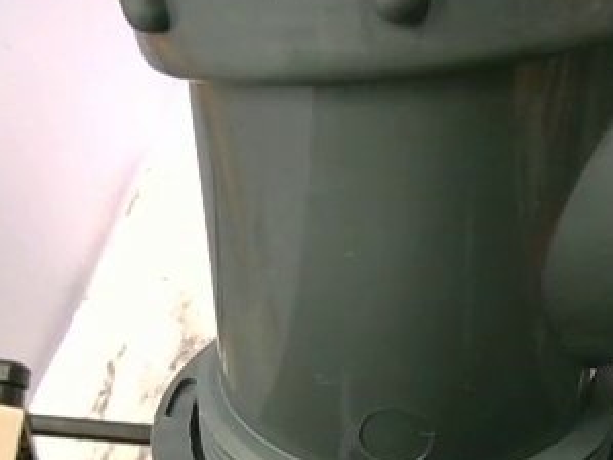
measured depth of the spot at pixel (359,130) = 71 millimetres
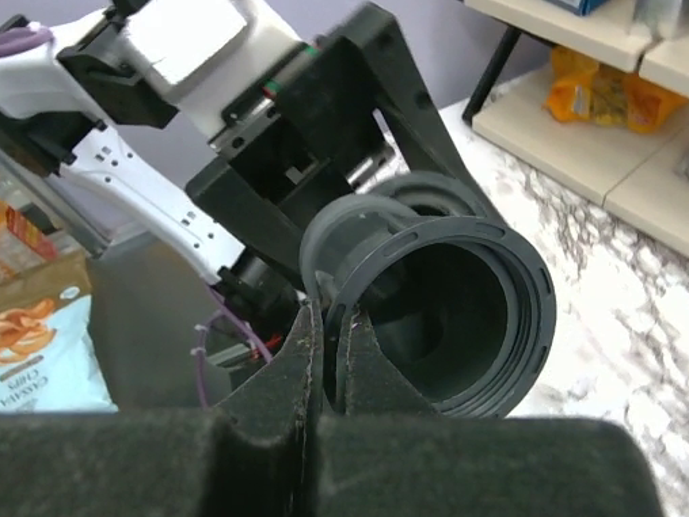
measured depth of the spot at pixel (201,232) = 575 millimetres
